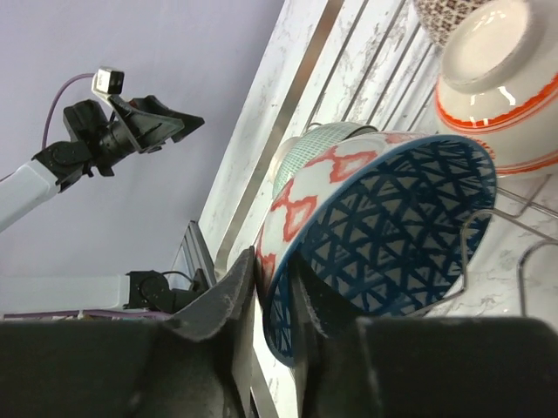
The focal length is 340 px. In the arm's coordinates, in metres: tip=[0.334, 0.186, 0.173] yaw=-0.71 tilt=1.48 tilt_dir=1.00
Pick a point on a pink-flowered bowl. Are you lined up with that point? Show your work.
Pink-flowered bowl: at (375, 211)
Where the gripper would land if lowered straight down: (406, 291)
Gap right in the image ~ 0.013 m (measured parallel to the ground, though from here the point appears left of the landing spot)
Gap up in the image ~ 0.036 m
Image right, in the arm's axes = (cos(yaw), sin(yaw)) = (cos(-0.71), sin(-0.71)) = (0.758, -0.652)
Image up, in the arm's axes = (-sin(yaw), cos(yaw)) = (0.652, 0.758)
Move = gap right * image right + gap up * image up = 0.013 * (0.758, -0.652) + 0.036 * (0.652, 0.758) = (0.033, 0.019) m
New position = tip + move = (0.334, 0.186) + (0.033, 0.019) = (0.367, 0.205) m
Length of the move = sqrt(0.033**2 + 0.019**2) = 0.038 m
Lined up (within 0.02 m)? 0.038 >= 0.02, so no
